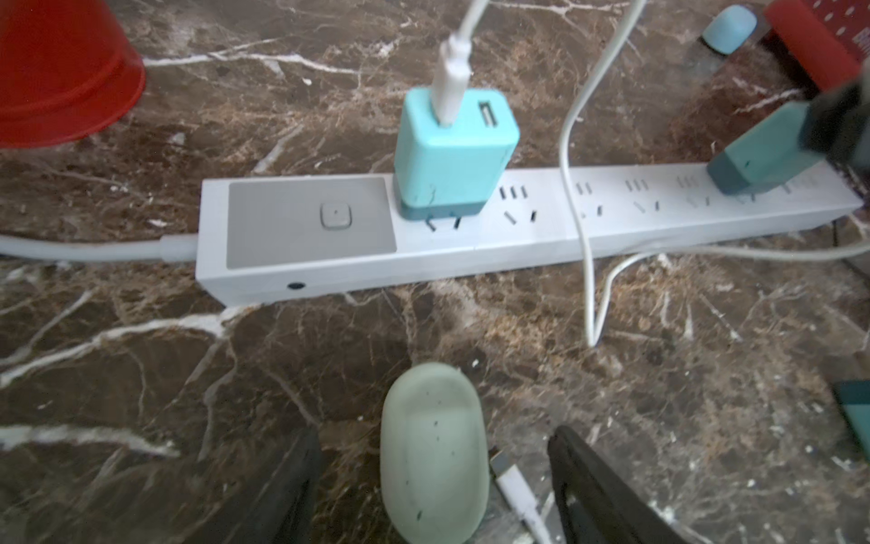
Suppose the teal charger at (451,161) and the power strip at (648,208) swapped spots. In the image, which side of the teal charger at (451,161) would the power strip at (648,208) then be on: left or right? Answer: left
Which side of the frame should the arm head for if it wants to avoid the power strip at (648,208): left or right? Answer: left
